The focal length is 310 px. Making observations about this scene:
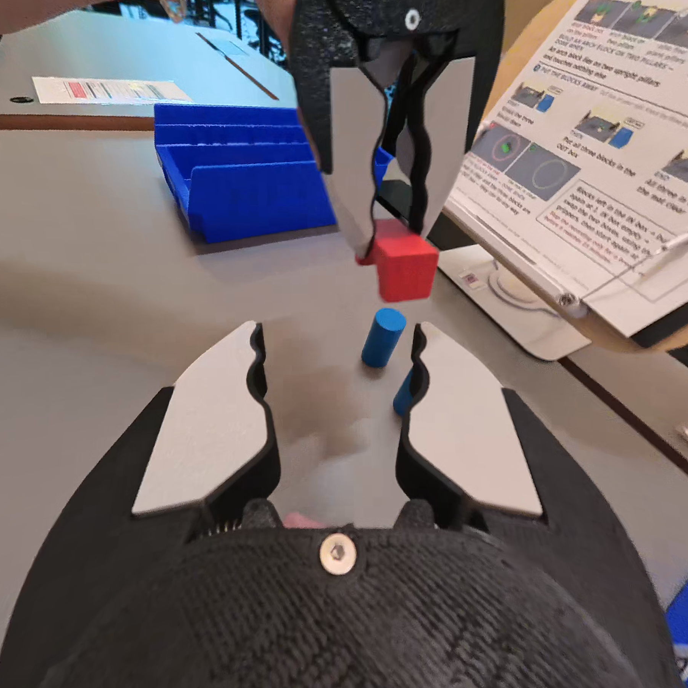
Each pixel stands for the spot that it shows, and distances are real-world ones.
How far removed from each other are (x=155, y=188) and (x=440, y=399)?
22.41 inches

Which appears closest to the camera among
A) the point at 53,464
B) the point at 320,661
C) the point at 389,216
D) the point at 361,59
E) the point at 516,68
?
the point at 320,661

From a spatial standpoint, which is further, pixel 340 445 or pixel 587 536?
pixel 340 445

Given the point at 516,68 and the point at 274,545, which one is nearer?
the point at 274,545

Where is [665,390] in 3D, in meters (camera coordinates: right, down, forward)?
(0.389, 0.056, 0.380)

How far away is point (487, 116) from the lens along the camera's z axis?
0.362 m

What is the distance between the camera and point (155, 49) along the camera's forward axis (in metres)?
0.947

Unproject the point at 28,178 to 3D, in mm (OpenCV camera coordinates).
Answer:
(-456, -239, 429)

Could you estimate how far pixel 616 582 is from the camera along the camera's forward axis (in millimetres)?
51

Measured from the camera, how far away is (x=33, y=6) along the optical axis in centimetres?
18.0

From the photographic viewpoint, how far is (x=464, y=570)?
0.049 meters

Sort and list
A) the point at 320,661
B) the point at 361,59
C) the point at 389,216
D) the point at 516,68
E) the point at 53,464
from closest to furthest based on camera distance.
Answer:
the point at 320,661 → the point at 361,59 → the point at 53,464 → the point at 516,68 → the point at 389,216

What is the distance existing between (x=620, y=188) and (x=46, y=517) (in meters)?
0.511

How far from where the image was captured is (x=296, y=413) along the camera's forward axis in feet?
0.908

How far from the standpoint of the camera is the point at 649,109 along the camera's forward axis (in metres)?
0.264

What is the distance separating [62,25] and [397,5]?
1515 millimetres

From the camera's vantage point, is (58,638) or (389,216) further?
(389,216)

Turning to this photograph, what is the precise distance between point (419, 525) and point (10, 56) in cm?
123.5

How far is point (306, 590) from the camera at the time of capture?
0.046m

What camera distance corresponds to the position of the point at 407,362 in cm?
33.8

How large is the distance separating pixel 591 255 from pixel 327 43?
28.2 cm

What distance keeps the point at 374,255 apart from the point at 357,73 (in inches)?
3.26

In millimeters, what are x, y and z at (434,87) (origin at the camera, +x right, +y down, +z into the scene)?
(42, -121, 143)
